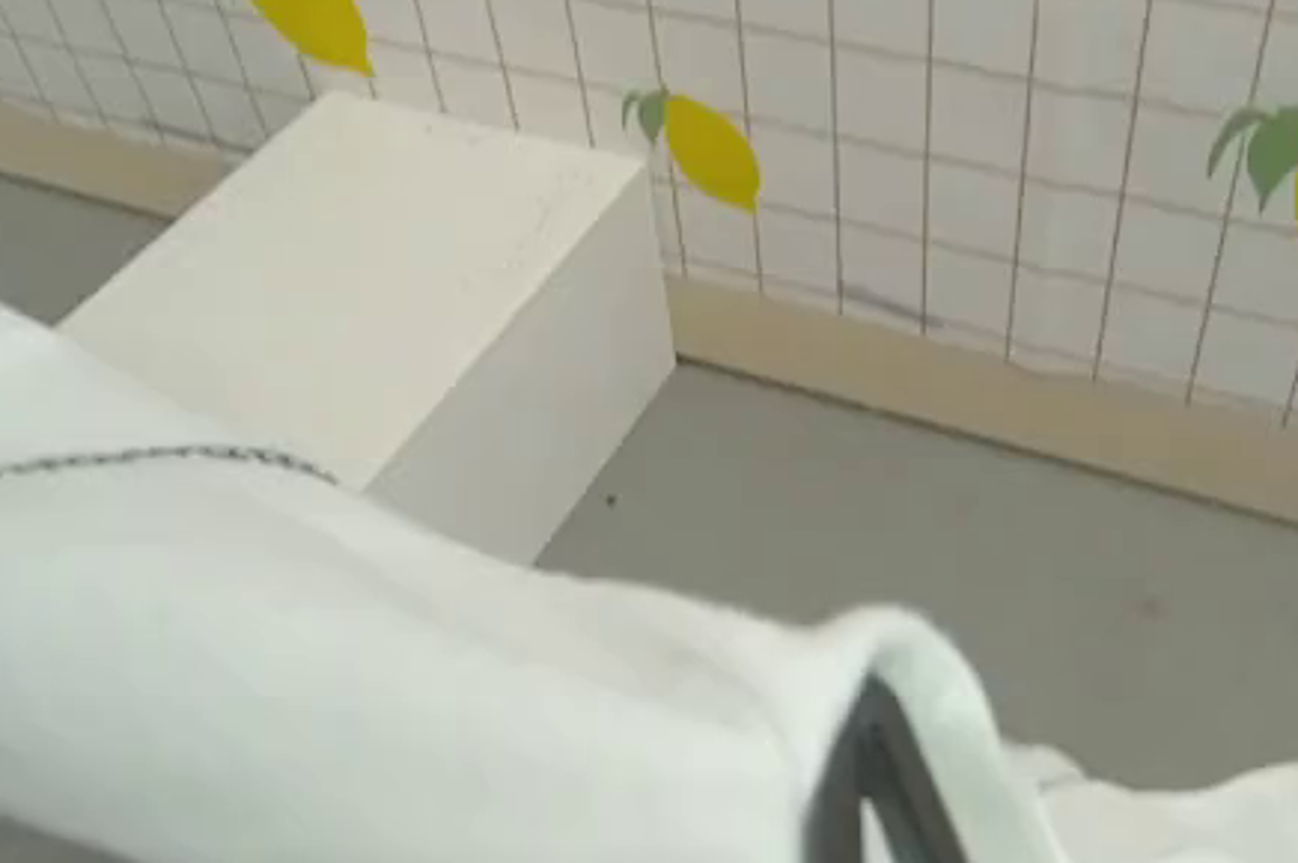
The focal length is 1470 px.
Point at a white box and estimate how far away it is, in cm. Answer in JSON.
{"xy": [382, 284], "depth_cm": 75.9}
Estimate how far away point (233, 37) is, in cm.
87.9
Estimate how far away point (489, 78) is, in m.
0.816
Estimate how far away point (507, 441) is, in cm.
76.3
